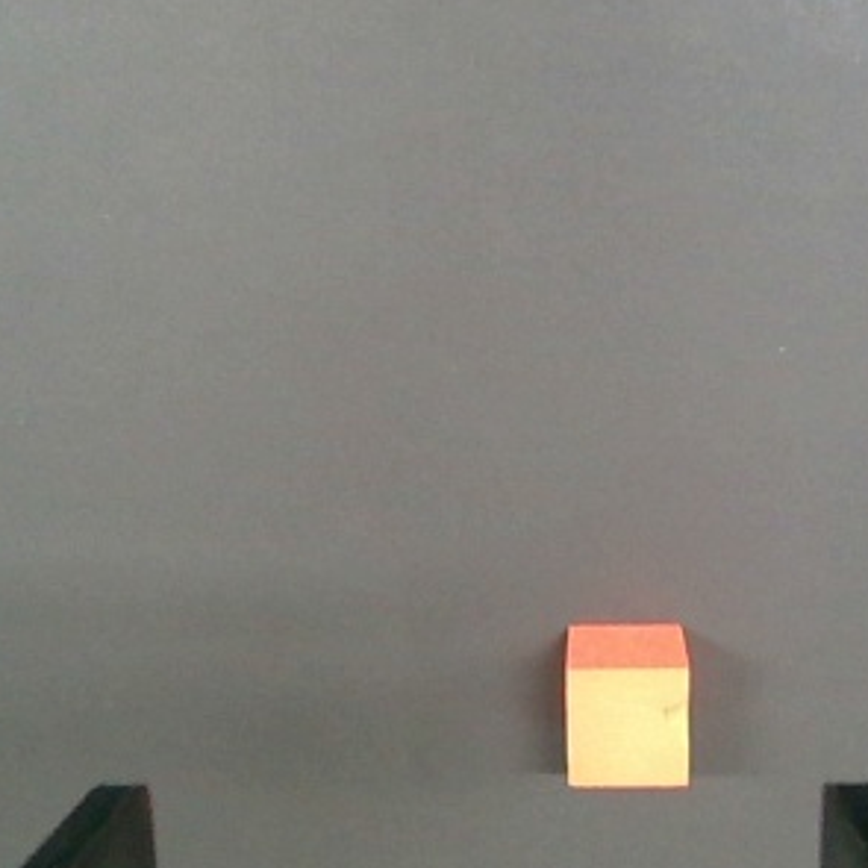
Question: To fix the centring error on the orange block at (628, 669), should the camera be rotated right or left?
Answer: Right.

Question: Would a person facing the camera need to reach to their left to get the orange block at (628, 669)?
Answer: Yes.

